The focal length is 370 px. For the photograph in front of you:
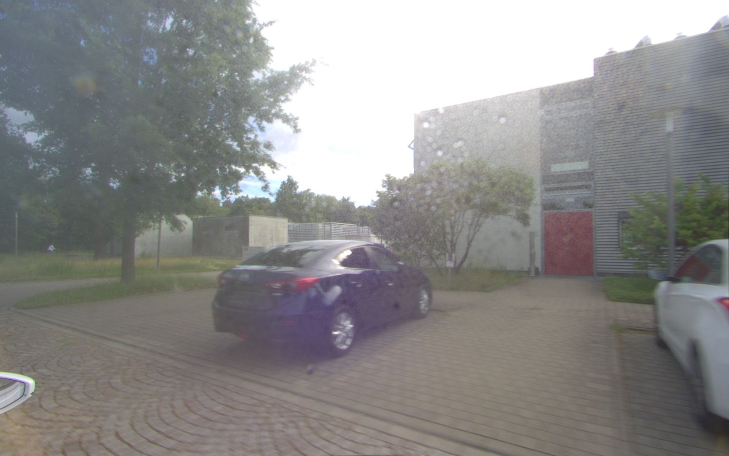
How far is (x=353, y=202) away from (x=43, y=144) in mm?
69297

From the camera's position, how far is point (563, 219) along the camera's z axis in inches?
615

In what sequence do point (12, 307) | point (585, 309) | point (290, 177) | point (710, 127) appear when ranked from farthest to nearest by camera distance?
point (290, 177) > point (710, 127) > point (12, 307) > point (585, 309)

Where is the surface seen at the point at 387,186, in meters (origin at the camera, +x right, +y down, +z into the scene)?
(0.78, -1.63, 13.06)

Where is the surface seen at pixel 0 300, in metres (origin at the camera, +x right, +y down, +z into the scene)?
(-9.62, 1.65, 9.85)

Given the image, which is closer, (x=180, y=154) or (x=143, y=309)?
(x=143, y=309)

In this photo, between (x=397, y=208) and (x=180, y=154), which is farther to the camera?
(x=397, y=208)

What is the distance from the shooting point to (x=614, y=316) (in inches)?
276

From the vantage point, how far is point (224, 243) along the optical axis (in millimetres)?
35451

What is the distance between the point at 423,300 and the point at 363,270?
212cm

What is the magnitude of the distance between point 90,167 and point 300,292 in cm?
922

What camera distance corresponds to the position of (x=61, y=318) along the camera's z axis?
715 cm

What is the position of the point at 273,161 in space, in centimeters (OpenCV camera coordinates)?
(-315, -243, 1279)

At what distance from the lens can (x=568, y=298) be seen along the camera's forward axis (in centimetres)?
905

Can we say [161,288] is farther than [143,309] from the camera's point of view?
Yes

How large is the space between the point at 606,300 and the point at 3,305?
561 inches

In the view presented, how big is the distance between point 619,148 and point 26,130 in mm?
19580

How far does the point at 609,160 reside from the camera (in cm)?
1475

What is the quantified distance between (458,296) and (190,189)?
9377 millimetres

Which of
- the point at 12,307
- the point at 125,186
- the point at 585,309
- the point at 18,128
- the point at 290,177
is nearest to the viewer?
the point at 585,309

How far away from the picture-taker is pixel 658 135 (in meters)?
14.0

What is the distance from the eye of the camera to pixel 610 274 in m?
14.7

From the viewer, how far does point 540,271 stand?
15980 millimetres
